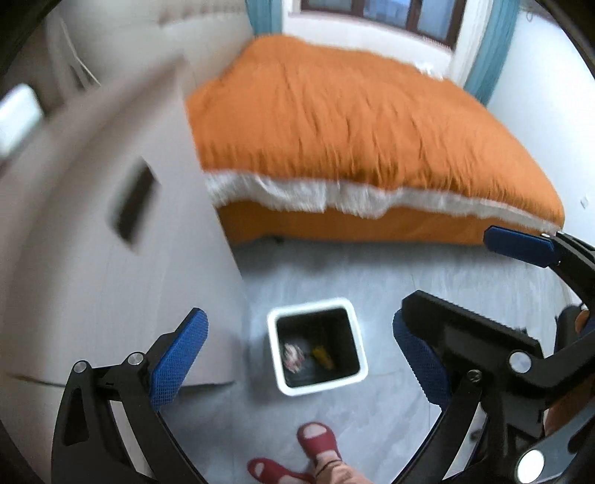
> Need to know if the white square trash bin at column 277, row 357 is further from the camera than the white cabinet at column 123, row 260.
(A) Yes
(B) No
(A) Yes
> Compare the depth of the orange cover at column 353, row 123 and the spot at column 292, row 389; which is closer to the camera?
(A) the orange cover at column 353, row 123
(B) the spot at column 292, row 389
(B) the spot at column 292, row 389
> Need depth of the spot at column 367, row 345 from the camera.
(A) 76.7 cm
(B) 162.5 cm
(A) 76.7 cm
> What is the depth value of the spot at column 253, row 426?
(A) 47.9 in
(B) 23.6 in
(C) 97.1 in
(B) 23.6 in
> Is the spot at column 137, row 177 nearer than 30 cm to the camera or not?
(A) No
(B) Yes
(B) Yes
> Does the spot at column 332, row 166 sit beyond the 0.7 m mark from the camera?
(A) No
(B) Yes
(A) No
